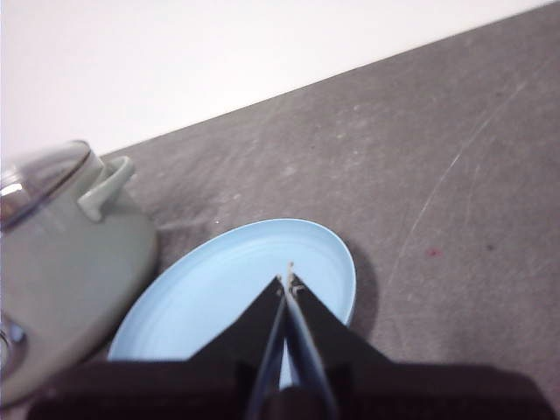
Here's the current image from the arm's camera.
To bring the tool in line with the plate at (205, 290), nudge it left.
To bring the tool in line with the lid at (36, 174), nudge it left.
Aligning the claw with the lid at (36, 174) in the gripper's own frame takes 29 cm left and 5 cm down.
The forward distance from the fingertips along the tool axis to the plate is 19 cm.
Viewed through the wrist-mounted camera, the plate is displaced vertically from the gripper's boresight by 13 cm down.
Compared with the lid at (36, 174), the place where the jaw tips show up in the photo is lower.
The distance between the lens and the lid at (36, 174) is 45 cm.
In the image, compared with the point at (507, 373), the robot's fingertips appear higher.
